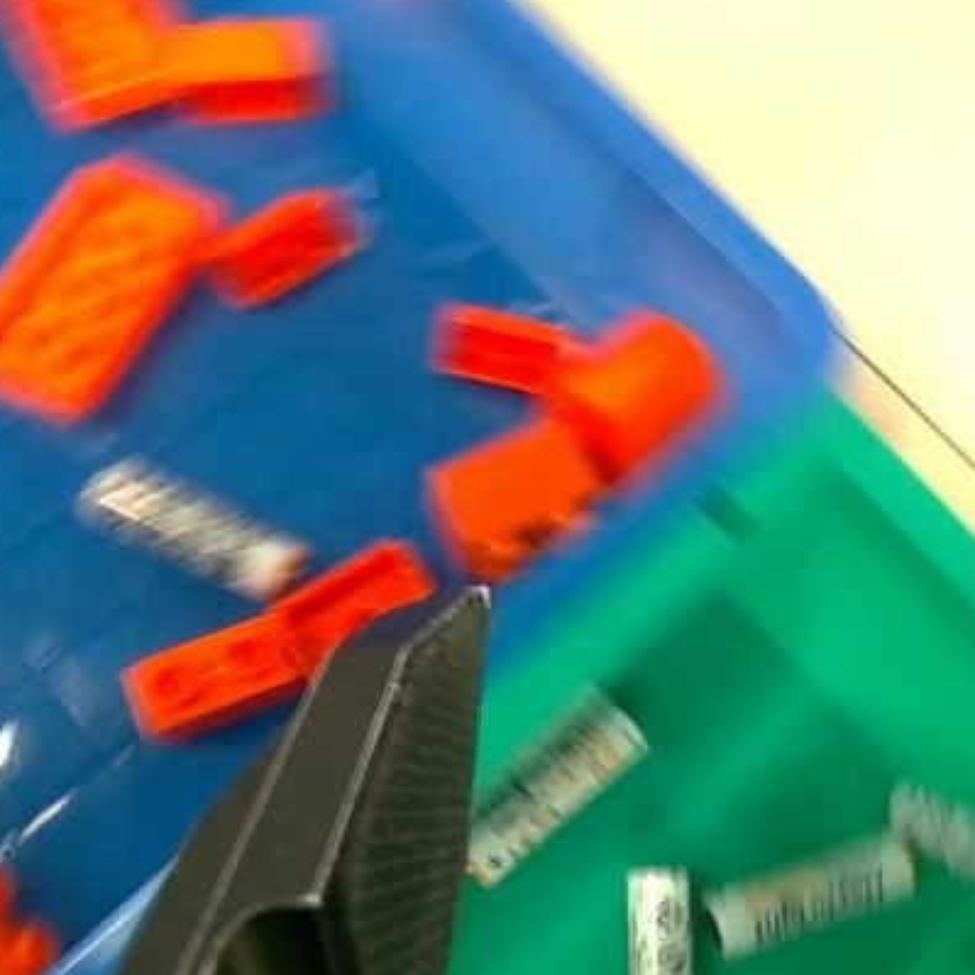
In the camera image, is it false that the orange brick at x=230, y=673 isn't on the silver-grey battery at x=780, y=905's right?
No.

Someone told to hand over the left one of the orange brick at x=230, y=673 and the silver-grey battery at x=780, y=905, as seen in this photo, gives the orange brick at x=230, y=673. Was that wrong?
No.

